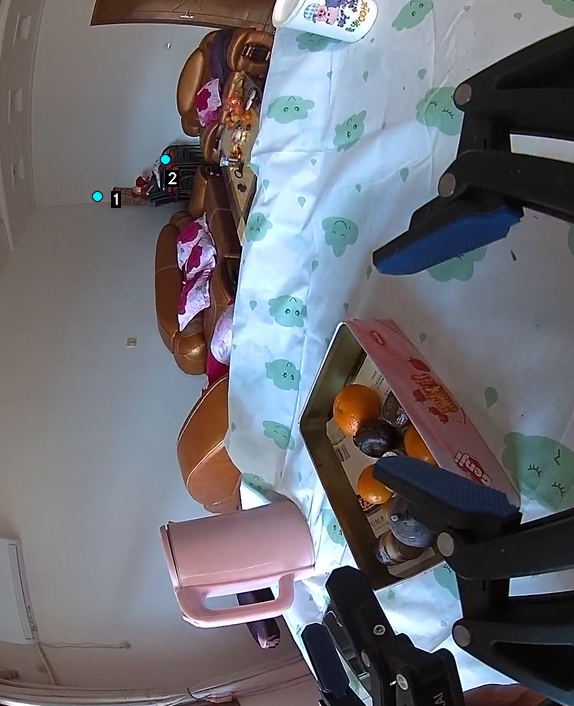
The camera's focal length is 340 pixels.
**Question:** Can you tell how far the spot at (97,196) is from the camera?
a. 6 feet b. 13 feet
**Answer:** b

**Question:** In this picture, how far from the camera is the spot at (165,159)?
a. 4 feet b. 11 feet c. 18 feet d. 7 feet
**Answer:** b

